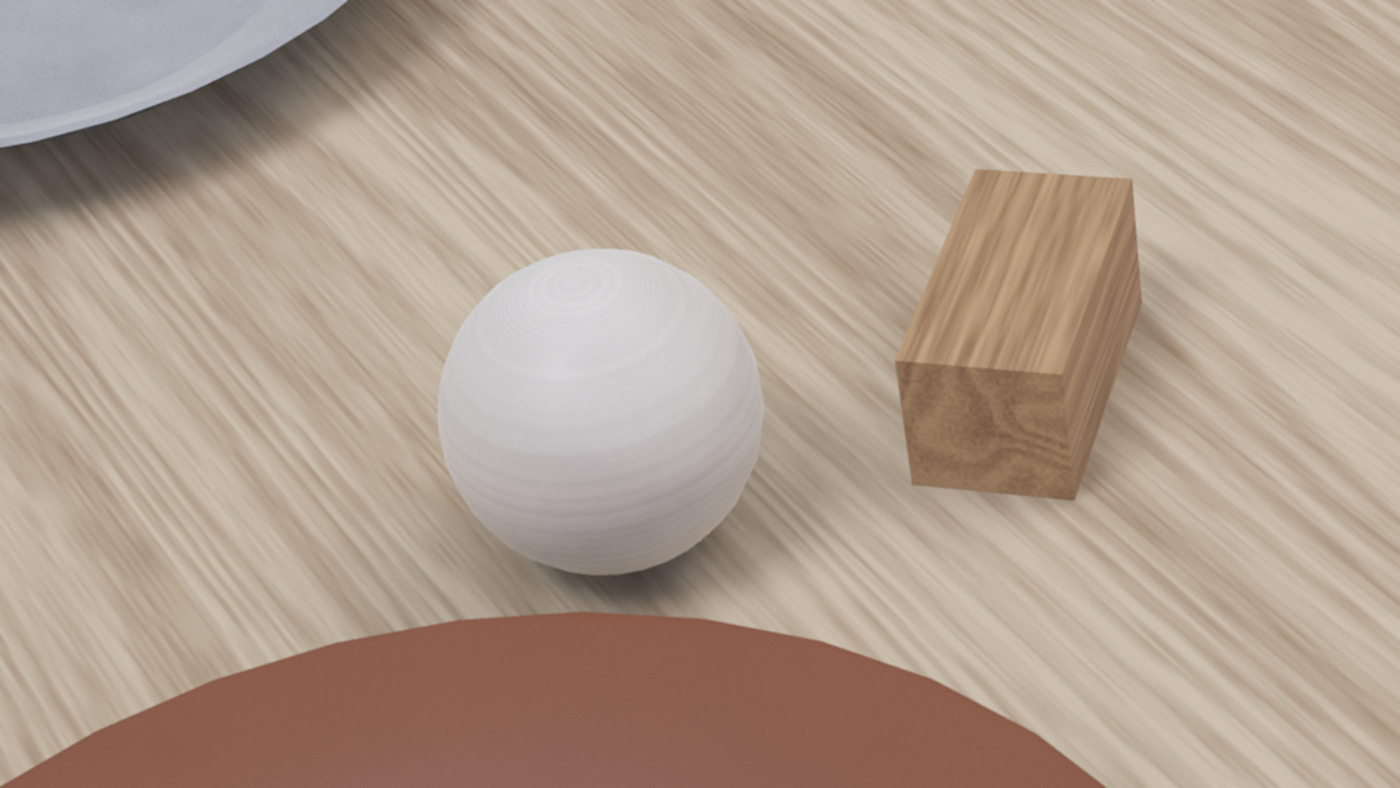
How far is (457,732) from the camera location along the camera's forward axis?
525mm

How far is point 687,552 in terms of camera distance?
570 mm

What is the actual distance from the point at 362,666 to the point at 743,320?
12.1cm

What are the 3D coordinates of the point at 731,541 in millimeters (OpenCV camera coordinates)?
(5, 26, 571)

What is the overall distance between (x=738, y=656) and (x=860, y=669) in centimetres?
2.1

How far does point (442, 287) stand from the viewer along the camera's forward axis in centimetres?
64.2

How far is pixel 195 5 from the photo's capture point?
73.4 centimetres

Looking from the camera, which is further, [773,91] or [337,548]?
[773,91]

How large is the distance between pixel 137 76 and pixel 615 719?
0.25 metres

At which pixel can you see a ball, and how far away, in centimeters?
[600, 411], 53.2 centimeters

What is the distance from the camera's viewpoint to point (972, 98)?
2.188 ft

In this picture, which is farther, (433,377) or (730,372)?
(433,377)

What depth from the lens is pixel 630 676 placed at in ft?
1.72

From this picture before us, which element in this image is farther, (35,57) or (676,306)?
(35,57)

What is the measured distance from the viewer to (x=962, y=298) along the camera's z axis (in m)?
0.57

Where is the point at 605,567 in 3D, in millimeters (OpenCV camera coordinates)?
(-16, 29, 550)

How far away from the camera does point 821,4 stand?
2.308ft

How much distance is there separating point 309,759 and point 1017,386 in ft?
0.44
